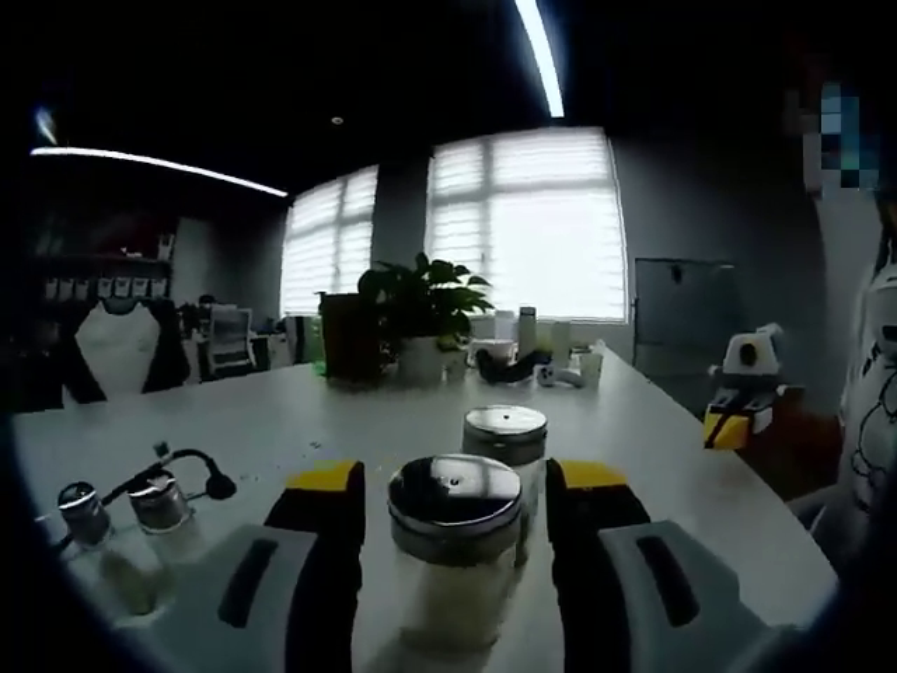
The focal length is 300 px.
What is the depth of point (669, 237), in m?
1.811
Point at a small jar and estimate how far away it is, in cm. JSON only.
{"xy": [453, 504], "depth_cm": 9.2}
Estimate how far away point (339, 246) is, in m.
3.161
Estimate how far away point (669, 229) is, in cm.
180.4
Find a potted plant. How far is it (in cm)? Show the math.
Position in the image: (425, 302)
Opposite edges: (366, 274), (457, 339)
Size in the image = √((457 - 366)² + (339 - 274)²) = 112 px
Physical size ≈ 32.4 cm
Distance = focal length · physical size / size in the image = 300 · 32.4 / 112 = 86.8 cm
